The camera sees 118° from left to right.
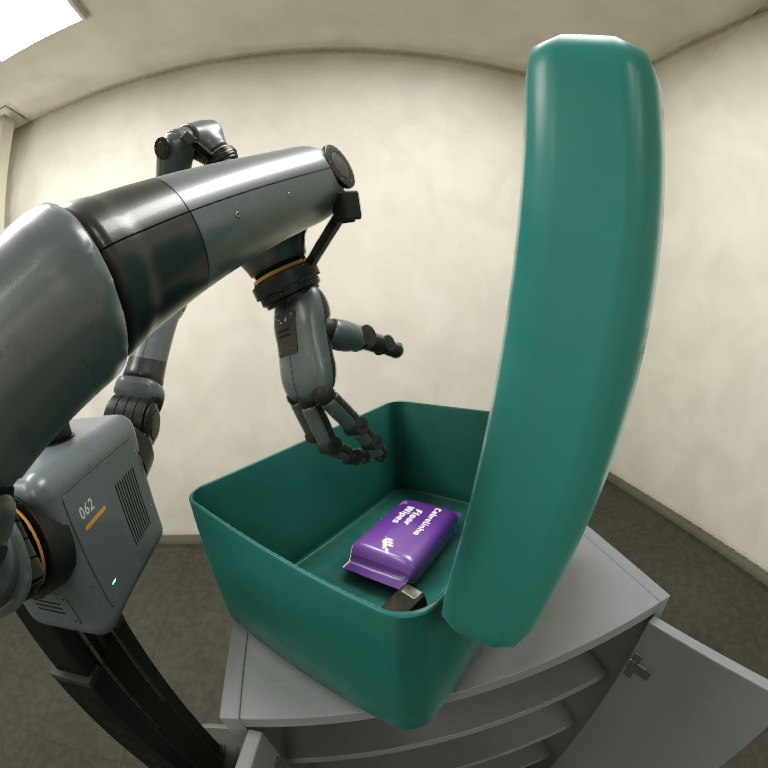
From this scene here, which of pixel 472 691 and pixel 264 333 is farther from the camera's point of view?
pixel 264 333

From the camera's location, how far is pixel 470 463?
0.671 metres

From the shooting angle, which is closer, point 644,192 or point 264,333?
point 644,192

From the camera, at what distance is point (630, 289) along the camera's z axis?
0.104 metres

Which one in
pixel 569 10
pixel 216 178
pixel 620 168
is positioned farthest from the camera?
pixel 569 10

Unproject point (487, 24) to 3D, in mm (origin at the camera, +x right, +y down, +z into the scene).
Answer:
(628, -2180, 1438)

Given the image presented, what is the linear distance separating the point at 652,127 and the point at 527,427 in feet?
0.408

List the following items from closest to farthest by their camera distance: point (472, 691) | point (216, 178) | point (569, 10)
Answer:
point (216, 178), point (472, 691), point (569, 10)

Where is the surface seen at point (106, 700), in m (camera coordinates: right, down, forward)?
(-0.527, 0.601, 0.375)

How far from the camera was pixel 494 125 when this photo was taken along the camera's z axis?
6.677ft

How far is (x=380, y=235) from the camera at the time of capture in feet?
6.818

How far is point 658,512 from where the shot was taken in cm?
214.0

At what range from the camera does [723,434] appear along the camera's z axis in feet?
5.264

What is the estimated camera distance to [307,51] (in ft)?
5.593

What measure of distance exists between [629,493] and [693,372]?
45.46 inches

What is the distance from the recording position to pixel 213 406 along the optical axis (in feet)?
6.895

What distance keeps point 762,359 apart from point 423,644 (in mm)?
2361

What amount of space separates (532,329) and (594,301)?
25mm

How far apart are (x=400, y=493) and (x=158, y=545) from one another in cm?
239.5

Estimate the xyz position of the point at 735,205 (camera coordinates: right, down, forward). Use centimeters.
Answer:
(202.3, -102.7, 127.1)

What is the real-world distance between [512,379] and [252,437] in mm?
2249

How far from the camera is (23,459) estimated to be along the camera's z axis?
80 millimetres

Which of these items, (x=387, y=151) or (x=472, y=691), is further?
(x=387, y=151)
